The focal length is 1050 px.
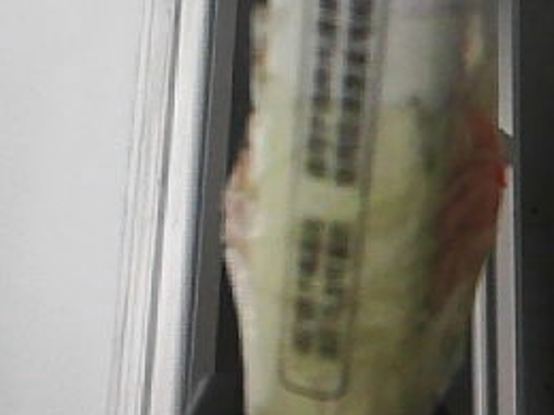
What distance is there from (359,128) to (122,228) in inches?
8.48

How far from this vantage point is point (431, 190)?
8.5cm

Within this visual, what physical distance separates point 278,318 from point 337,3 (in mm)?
28

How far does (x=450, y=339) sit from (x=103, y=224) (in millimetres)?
202

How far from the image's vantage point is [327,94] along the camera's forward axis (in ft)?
0.27

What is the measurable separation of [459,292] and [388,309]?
0.042 feet

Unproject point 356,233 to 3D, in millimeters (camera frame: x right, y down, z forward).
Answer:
(6, 2, 85)

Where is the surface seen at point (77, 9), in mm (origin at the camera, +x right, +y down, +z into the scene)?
(-57, -57, 301)

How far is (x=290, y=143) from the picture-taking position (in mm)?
84

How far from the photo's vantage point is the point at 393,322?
0.291 ft

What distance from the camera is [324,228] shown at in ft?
0.28

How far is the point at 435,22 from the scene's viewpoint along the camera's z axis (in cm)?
7.8

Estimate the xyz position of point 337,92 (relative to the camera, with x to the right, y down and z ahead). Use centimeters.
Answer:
(0.5, -0.9, 8.1)

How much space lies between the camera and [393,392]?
93 mm

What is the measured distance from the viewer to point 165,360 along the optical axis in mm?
279

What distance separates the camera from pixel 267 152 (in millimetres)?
85

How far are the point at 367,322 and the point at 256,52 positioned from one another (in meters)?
0.03
